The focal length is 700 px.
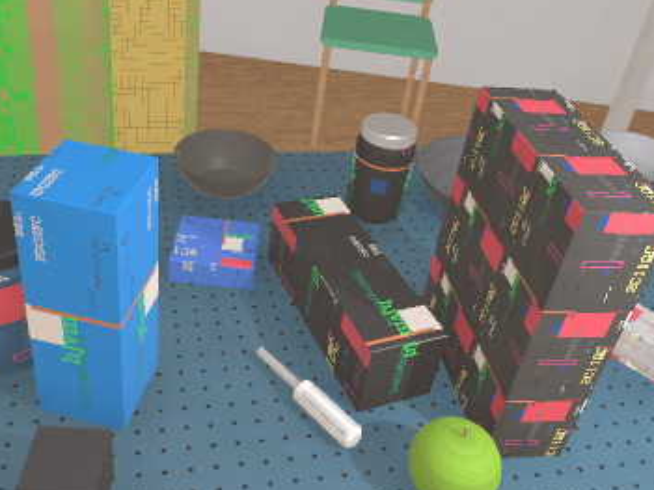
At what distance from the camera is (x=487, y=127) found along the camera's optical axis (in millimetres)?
538

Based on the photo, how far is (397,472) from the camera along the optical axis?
1.744 feet

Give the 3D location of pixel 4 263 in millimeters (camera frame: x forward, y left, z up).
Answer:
(483, 229, -13)

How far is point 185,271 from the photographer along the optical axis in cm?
65.3

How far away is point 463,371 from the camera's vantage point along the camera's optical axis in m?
0.586

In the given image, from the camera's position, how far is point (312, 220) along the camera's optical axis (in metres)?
0.654

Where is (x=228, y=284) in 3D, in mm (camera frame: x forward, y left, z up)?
(663, 95, -37)

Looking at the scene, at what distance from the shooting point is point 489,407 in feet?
1.769

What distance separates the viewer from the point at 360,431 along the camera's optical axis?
53.6 cm

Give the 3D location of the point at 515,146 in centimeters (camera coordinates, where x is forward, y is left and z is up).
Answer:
(49.5, -13.1, 7.0)

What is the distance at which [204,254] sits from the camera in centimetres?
65.8

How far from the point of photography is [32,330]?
475 millimetres
